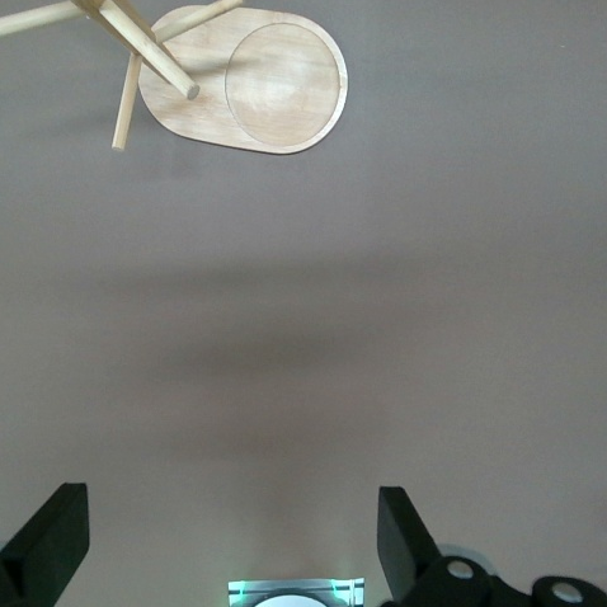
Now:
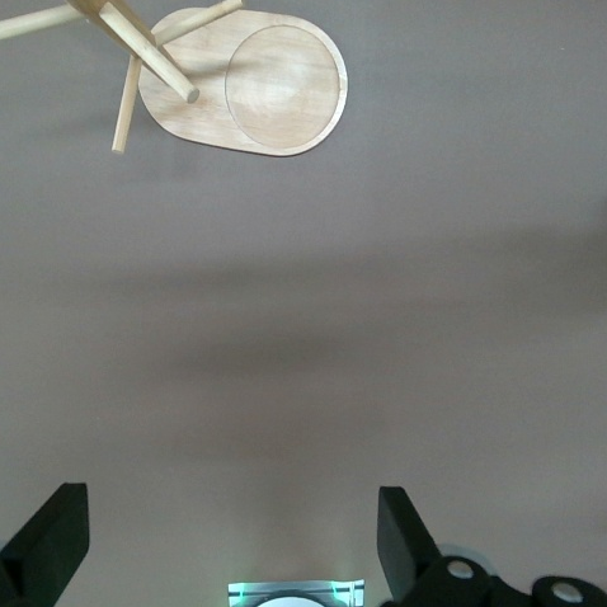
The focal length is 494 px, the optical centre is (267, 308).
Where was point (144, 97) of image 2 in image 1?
[144, 94]
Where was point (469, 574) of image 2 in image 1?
on the gripper
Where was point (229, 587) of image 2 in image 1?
[229, 585]
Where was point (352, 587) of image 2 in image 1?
[352, 585]
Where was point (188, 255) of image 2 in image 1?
[188, 253]
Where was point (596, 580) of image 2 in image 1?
[596, 580]
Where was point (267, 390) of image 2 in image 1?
[267, 388]
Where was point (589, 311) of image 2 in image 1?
[589, 309]
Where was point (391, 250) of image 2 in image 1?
[391, 248]
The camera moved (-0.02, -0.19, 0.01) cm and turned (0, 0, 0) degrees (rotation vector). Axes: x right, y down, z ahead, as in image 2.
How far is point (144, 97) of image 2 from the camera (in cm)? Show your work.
Match in image 1: (144, 94)
Lens distortion: small
Without the rotation = (144, 94) rotated by (0, 0, 0) degrees = (144, 94)
Parallax in y = 94 - 97 = -3 px, too small to triangulate
Estimated depth ≈ 51.4 cm
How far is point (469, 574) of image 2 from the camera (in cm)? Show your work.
Match in image 1: it moves with the camera, so can't triangulate
Estimated depth ≈ 10.1 cm
